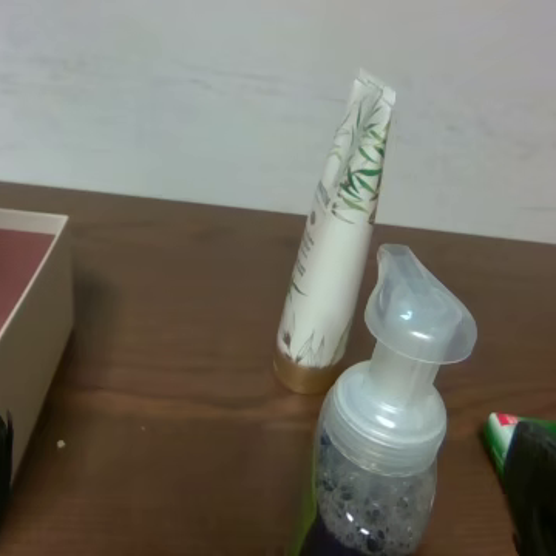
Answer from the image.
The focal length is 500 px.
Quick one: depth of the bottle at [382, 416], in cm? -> 16.6 cm from the camera.
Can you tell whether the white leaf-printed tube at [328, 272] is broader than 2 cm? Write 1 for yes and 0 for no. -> 1
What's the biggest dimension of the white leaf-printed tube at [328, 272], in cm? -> close to 20.6 cm
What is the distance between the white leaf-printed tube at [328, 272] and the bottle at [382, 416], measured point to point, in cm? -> I get 14.6 cm.
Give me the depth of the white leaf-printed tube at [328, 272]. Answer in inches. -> Its depth is about 11.9 in.
